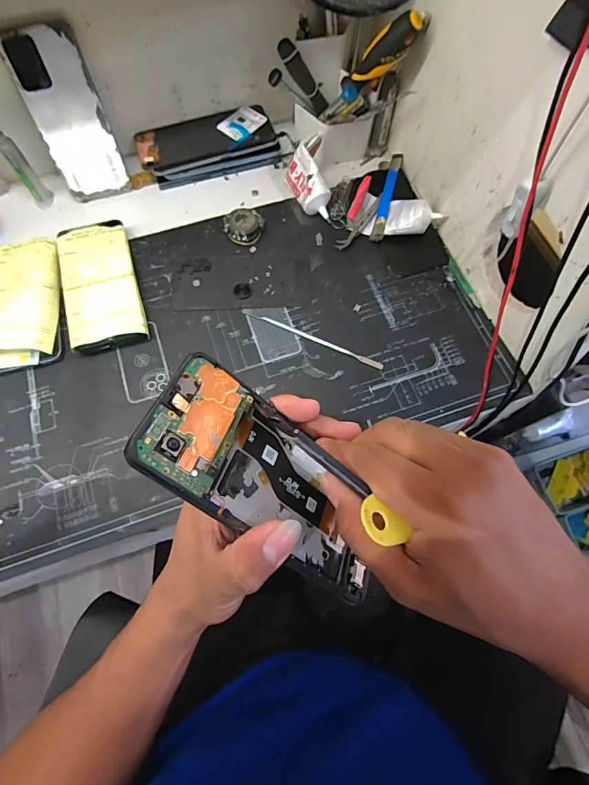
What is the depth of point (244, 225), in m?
0.473
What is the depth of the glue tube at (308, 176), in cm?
49.3
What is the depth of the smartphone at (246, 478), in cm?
22.2
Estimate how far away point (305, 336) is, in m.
0.438
